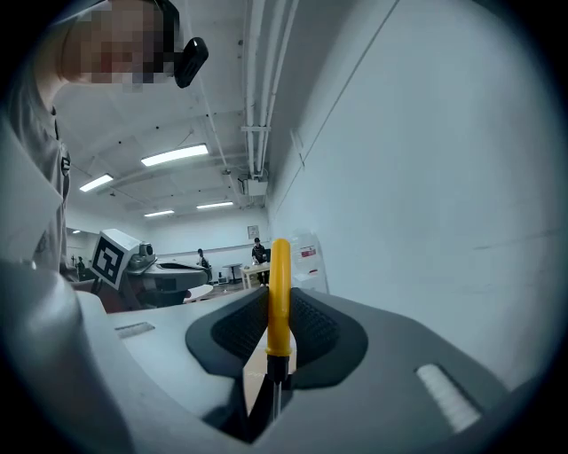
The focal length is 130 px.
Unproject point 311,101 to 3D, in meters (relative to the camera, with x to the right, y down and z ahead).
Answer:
(0.282, -1.201, 1.025)

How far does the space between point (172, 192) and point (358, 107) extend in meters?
4.84

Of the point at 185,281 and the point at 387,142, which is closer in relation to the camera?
the point at 185,281

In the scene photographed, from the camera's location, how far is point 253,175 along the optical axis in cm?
272.9

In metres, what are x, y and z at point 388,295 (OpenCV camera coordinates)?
(0.603, 0.412, 0.599)

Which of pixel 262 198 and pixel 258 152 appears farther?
pixel 262 198

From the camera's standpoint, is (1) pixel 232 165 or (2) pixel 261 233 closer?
(1) pixel 232 165

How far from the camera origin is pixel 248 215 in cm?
536.7

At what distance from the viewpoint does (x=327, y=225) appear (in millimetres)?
1200

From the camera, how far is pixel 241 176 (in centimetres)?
306.2

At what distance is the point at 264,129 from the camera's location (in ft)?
4.91

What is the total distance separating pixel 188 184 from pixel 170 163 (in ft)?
3.11

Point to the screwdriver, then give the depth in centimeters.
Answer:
(279, 297), 9.9 centimeters

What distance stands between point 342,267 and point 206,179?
384.3 centimetres

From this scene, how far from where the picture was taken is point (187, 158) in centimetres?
245.0

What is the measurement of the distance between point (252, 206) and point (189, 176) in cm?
271.6

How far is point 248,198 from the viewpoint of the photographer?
474.9cm

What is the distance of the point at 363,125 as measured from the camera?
601 mm
